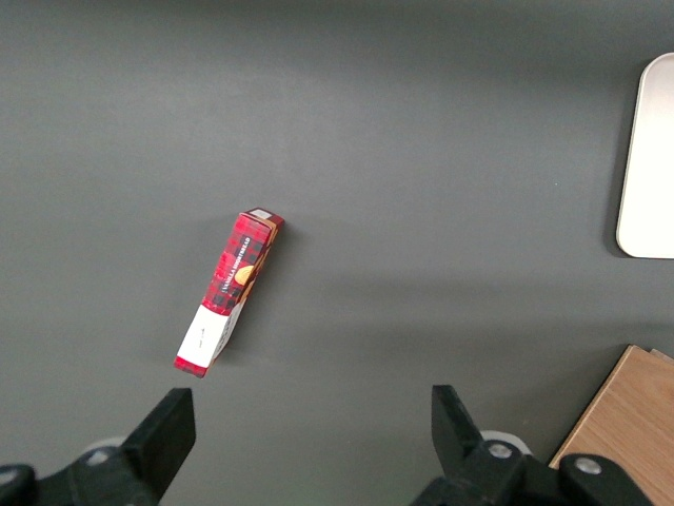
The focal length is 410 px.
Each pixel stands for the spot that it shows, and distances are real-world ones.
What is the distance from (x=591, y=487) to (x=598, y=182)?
0.571 m

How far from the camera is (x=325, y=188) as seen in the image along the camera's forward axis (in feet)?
1.787

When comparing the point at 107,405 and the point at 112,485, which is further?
the point at 107,405

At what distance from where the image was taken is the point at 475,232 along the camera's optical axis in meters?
0.558

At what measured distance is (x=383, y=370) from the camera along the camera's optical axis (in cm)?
59.6

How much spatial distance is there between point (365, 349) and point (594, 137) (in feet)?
1.386

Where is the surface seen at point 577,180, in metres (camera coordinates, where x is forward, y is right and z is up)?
(0.549, 0.321, 0.105)

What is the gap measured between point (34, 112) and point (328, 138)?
379 millimetres

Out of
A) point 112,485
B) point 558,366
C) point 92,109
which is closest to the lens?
point 112,485

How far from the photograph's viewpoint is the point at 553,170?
54.6cm

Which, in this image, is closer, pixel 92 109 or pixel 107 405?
pixel 92 109

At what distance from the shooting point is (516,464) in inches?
3.66

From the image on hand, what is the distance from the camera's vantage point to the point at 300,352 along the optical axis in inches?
23.18

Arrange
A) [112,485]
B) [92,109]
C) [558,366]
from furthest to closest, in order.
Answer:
[558,366]
[92,109]
[112,485]

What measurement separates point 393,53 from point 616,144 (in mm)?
322

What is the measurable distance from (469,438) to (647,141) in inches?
23.86

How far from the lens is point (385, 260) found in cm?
56.4

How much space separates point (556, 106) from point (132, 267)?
60.7 cm

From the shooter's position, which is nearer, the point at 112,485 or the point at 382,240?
the point at 112,485

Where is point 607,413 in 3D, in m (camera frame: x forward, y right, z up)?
(0.566, 0.373, -0.216)

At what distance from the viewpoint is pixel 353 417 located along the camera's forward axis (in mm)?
610

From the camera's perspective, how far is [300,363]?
1.941 feet

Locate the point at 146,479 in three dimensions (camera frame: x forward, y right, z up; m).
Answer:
(0.108, -0.052, -0.059)
